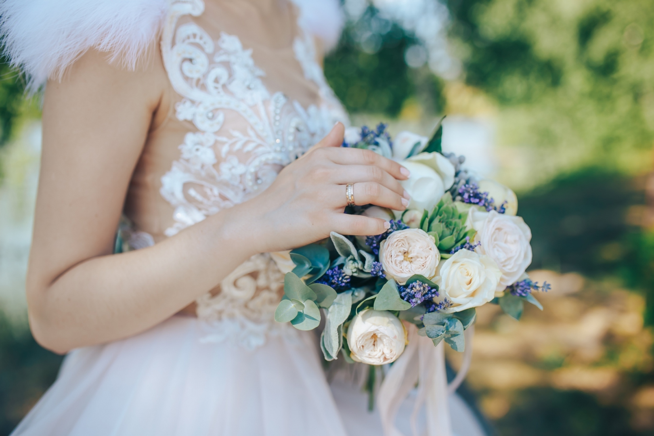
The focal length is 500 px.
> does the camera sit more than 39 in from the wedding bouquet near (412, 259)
no
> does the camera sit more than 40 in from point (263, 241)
no
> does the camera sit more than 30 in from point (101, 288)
no
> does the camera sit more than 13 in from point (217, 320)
yes
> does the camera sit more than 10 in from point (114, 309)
yes
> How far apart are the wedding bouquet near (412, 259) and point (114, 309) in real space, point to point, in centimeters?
32.7 cm
